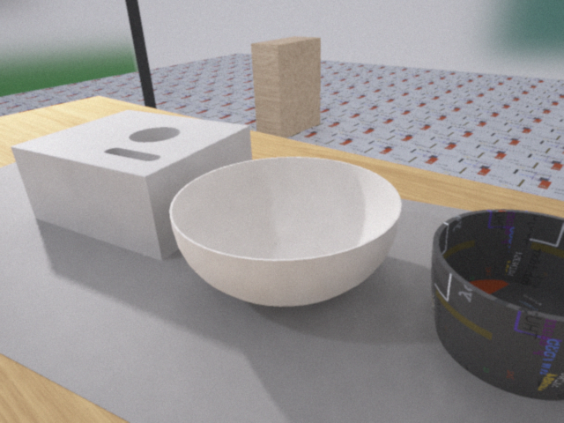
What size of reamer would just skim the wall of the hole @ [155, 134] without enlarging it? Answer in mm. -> 44 millimetres
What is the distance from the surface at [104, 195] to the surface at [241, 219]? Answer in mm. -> 104 millimetres
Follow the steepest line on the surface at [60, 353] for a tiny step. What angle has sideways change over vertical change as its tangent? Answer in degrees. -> 90°
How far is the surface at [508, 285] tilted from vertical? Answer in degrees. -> 89°
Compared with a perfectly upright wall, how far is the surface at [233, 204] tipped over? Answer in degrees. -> 28°
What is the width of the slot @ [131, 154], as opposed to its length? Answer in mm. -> 14 millimetres
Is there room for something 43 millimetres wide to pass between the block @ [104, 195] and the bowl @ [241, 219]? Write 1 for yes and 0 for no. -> 0
